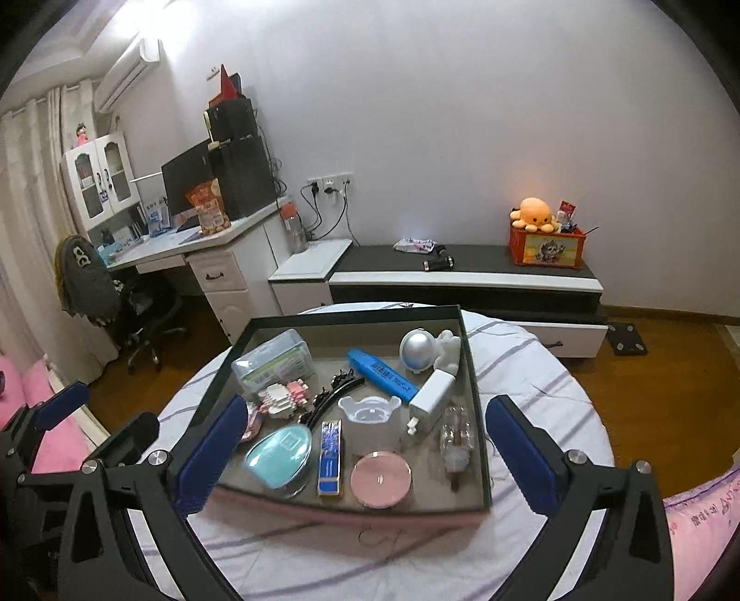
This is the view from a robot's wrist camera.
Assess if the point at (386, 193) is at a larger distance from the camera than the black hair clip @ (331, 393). yes
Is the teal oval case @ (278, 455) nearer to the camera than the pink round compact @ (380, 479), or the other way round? pink round compact
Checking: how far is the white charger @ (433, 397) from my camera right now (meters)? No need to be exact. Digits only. 0.25
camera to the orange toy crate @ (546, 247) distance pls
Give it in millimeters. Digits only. 984
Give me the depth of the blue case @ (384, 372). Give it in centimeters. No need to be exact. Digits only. 31
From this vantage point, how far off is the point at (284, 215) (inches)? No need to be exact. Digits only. 52
